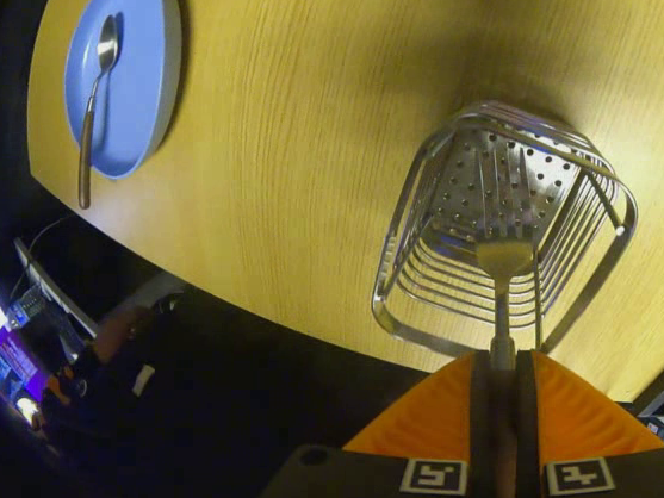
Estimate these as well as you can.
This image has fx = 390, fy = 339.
Operator: Please determine how far apart point 584,466 and point 645,325 are. Answer in inches. Answer in JSON.
Robot: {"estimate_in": 8.7}
Operator: Depth of point 619,75 from the viewer in inches? Answer in JSON.
Robot: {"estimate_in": 5.4}
Operator: Is the gap between the camera and point 190,159 smaller than 7 inches? Answer in JSON.
Robot: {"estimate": false}
